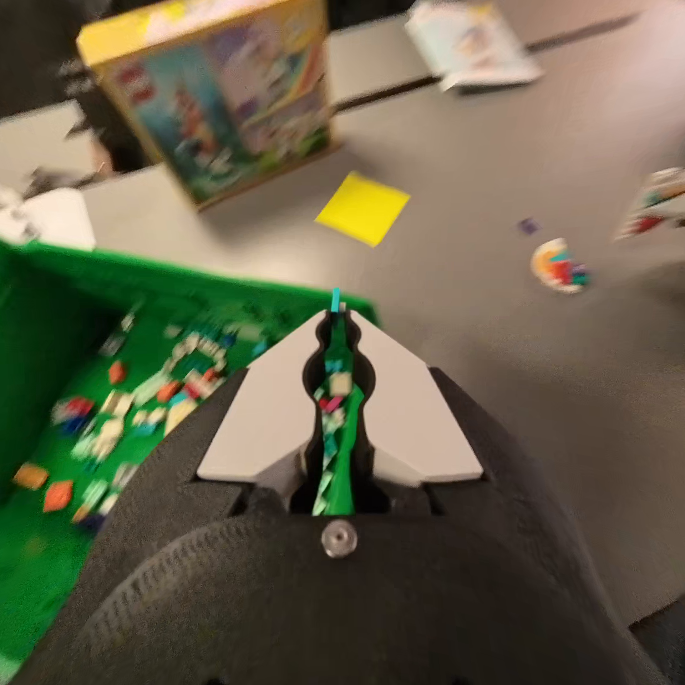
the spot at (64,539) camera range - 21.1 centimeters.
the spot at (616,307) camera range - 28.0 centimeters.
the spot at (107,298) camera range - 26.3 centimeters.
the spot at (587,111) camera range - 37.5 centimeters.
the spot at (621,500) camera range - 22.6 centimeters.
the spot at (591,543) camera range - 21.7 centimeters.
